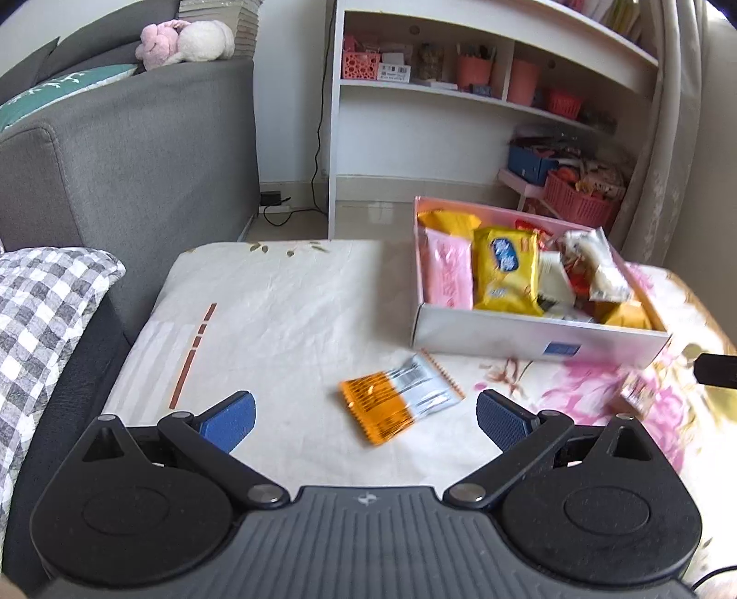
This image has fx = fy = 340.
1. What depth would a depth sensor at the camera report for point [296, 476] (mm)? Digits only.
183
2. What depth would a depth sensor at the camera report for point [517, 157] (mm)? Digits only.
1043
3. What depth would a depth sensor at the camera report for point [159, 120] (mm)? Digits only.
365
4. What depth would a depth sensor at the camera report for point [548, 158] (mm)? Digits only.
901
